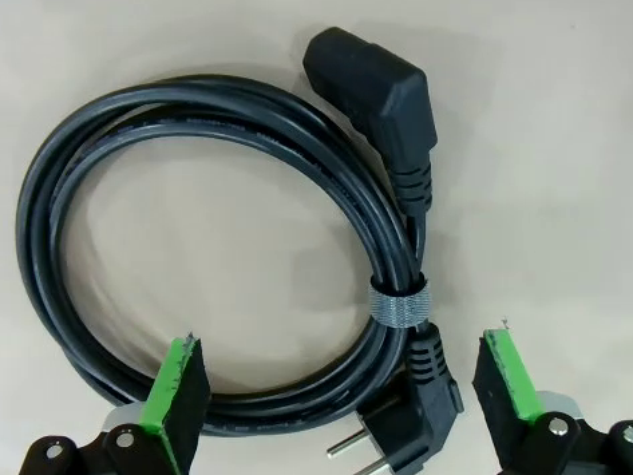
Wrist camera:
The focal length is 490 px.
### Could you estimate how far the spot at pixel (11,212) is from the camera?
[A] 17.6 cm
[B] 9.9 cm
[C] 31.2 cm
[A] 17.6 cm

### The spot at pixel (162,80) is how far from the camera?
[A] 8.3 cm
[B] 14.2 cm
[B] 14.2 cm

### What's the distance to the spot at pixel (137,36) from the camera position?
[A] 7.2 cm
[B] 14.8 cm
[B] 14.8 cm

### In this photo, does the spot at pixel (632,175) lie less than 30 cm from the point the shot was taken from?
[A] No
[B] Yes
[B] Yes

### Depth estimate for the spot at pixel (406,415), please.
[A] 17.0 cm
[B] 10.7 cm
[A] 17.0 cm

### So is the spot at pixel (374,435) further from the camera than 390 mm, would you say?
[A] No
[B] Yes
[A] No

